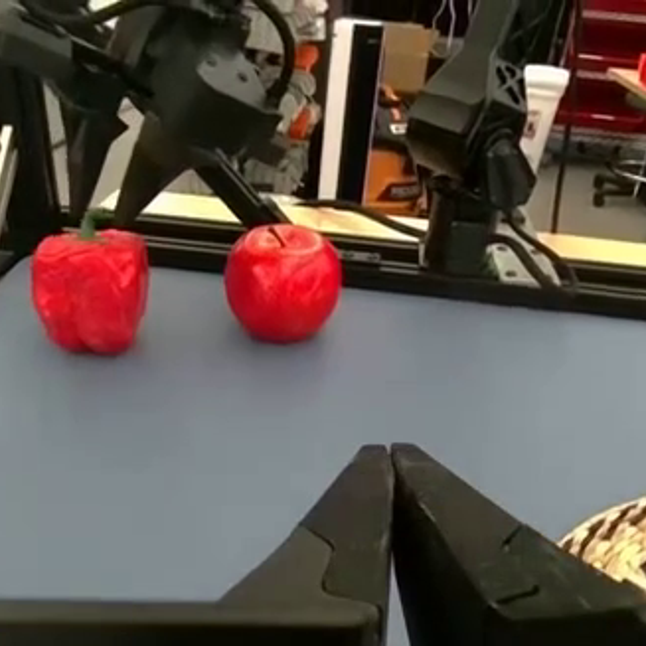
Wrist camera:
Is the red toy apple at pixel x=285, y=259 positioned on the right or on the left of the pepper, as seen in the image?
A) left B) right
B

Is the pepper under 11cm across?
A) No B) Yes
B

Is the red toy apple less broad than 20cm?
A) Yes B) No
A

